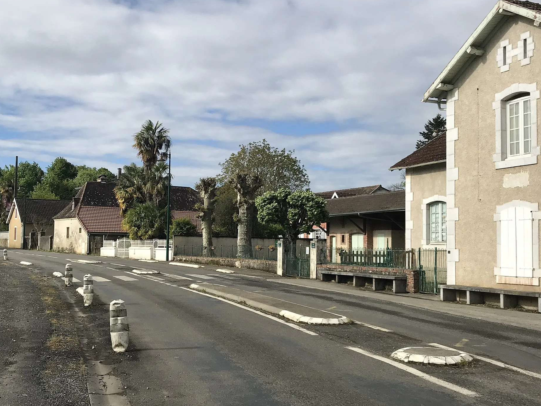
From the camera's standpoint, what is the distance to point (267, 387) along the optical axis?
6508 millimetres

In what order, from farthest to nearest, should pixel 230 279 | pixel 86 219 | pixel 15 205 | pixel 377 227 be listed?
pixel 15 205 → pixel 86 219 → pixel 377 227 → pixel 230 279

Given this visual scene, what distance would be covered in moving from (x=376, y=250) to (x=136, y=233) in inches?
1096

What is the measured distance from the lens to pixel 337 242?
32.9 meters

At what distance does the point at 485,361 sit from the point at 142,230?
126 ft

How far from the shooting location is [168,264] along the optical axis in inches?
1421

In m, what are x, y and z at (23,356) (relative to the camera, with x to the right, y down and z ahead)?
(-3.94, 2.45, 8.21)

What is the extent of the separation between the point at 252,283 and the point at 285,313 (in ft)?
31.1

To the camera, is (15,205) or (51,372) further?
(15,205)

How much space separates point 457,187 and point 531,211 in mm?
2653

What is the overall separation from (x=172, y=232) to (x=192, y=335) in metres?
34.2

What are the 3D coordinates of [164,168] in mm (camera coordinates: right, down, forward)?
(-9753, -3173, 47548)

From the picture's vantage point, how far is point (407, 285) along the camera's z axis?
1992 centimetres

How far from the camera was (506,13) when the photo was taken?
1617cm

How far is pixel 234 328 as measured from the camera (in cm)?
1059

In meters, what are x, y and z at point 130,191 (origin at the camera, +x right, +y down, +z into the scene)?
(-13.18, -1.04, 48.94)

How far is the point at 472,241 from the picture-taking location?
55.1ft

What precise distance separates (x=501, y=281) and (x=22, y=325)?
13.2m

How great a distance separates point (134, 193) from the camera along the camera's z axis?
4895cm

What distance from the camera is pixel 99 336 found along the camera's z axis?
32.8ft

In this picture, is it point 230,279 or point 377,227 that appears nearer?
point 230,279

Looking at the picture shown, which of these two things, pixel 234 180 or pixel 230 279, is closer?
pixel 230 279

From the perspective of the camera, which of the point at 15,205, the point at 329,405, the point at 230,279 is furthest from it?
the point at 15,205
